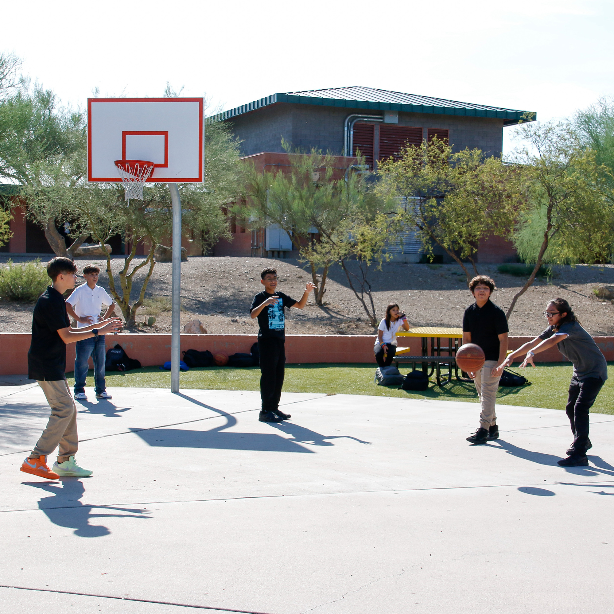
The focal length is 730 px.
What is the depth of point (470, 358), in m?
7.109
